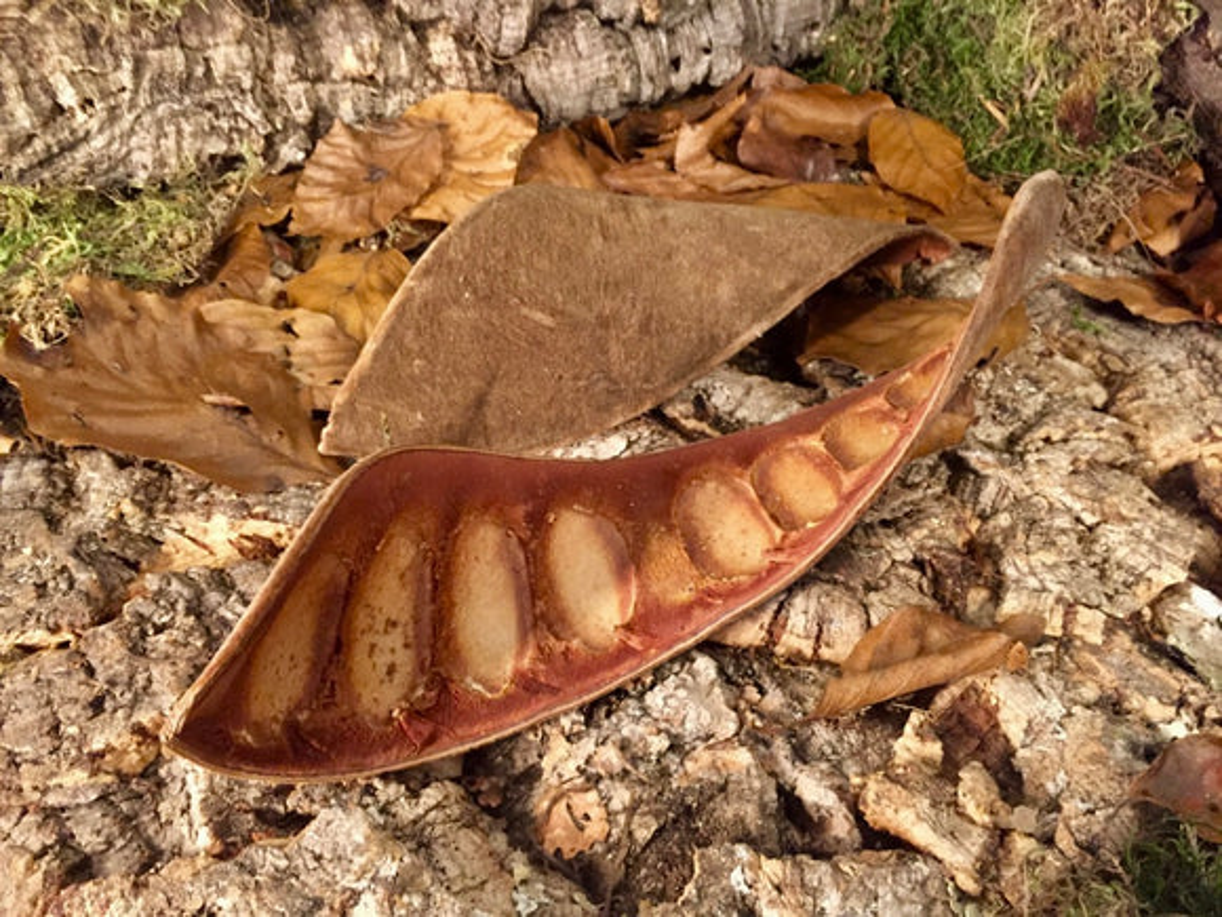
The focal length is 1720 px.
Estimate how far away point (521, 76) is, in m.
0.59
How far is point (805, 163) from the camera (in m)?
0.60
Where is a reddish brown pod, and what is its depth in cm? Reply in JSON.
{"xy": [548, 568], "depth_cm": 46.6}
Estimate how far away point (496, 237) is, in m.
0.50
